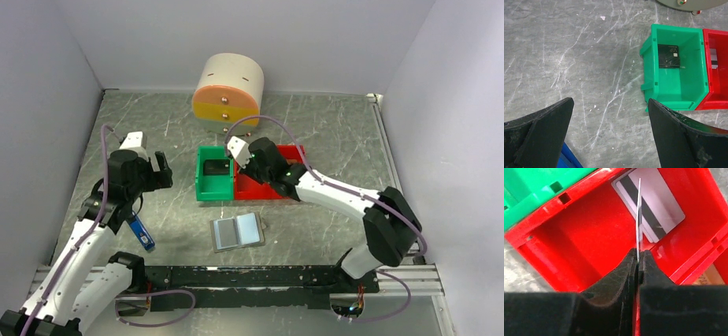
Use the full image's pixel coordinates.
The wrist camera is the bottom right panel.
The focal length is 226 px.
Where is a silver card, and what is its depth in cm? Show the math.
Position in the image: (659, 204)
Opposite edges: (630, 170), (670, 231)
Apparent size = sqrt((670 - 630)**2 + (231 - 170)**2) = 73 px
True size ~ 8.9 cm
Depth = focal length * true size / apparent size = 226 * 8.9 / 73 = 27.6 cm
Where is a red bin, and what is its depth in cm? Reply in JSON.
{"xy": [576, 250], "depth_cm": 24.2}
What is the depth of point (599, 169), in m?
0.171
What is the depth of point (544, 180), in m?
0.227
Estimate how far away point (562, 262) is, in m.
0.208
